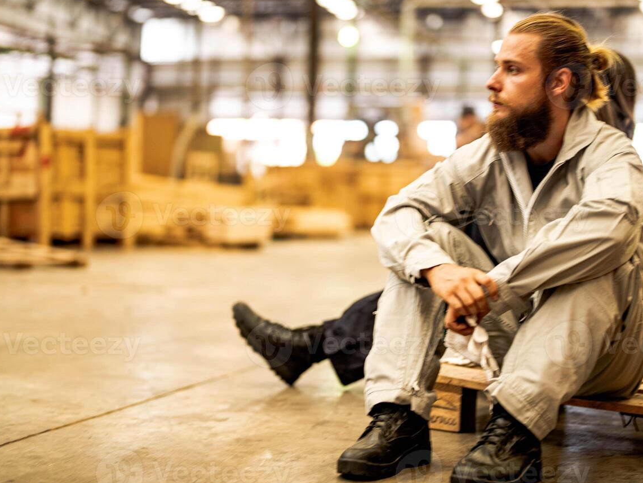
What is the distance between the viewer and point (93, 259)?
31.3ft

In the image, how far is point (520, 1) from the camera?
51.0 feet

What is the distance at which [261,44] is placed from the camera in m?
31.3

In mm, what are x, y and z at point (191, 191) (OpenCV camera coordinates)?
(-2008, -769, 12728)

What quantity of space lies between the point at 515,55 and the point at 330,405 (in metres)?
1.47

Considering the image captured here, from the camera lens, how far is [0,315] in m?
5.21

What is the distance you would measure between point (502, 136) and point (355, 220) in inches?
652

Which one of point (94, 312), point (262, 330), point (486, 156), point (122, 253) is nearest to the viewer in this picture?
point (486, 156)

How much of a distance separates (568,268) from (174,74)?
1234 inches

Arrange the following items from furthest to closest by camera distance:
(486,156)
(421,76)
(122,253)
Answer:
(421,76), (122,253), (486,156)

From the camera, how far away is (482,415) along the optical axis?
10.1 feet

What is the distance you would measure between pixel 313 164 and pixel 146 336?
13078mm

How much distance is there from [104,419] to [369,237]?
14.3 m

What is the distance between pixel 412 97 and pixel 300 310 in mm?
21813

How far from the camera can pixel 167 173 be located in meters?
14.3

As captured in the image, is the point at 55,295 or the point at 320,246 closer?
the point at 55,295

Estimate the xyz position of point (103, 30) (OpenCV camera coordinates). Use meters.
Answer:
(-7.81, -7.54, 29.44)

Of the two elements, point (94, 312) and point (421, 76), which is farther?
point (421, 76)

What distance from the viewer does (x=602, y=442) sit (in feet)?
8.94

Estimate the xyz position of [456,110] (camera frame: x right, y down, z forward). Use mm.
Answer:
(4854, -4685, 29754)

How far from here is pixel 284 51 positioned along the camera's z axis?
31.2 m

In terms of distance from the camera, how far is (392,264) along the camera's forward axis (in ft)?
7.82

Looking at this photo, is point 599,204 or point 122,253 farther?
point 122,253
